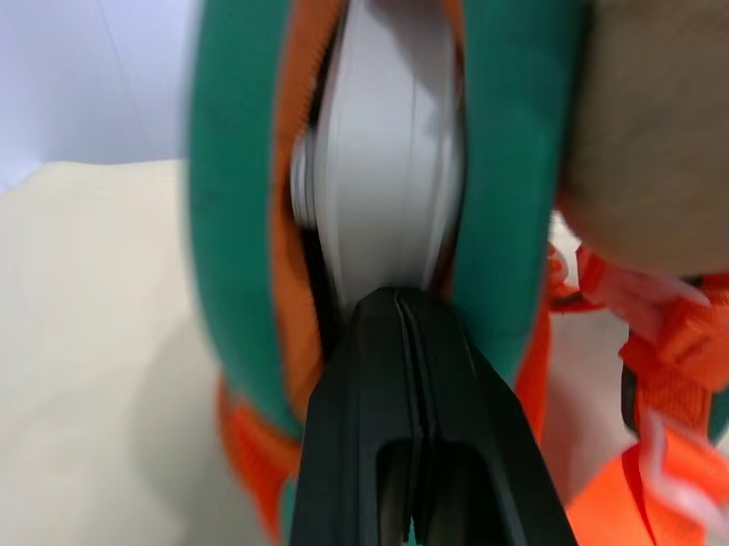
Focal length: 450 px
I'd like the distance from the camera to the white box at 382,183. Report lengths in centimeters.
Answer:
Roughly 8 centimeters.
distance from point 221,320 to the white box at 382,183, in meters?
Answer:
approx 0.04 meters
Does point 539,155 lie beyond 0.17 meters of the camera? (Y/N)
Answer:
N
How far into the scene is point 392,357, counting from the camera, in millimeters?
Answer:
Depth: 67 millimeters.
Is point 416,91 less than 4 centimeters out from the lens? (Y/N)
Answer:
N
